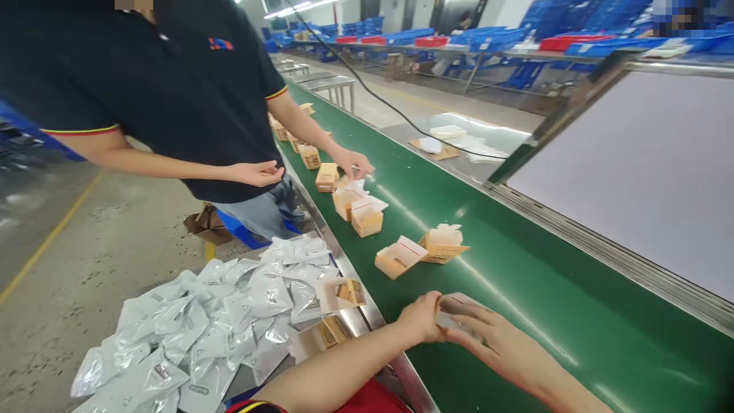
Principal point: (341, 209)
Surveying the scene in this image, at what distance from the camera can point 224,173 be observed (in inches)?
17.56

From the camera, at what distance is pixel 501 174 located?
659 mm

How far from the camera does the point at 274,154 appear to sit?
1.787 feet

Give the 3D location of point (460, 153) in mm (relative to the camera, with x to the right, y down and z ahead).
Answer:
(585, -367, 893)

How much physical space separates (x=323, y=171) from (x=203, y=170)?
0.431 metres

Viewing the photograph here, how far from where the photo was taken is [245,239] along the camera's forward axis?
1.107 m

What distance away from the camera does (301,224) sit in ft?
5.263

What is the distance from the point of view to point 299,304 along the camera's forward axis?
449mm

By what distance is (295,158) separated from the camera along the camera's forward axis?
3.379 feet

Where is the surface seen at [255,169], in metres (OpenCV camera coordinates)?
(-0.218, -0.134, 0.458)

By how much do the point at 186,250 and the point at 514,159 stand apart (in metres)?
2.324

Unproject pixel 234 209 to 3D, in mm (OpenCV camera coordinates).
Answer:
(-402, 1, 678)

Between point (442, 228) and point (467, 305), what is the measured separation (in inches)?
8.10

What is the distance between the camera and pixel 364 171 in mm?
497

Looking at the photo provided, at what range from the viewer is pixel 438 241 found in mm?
448
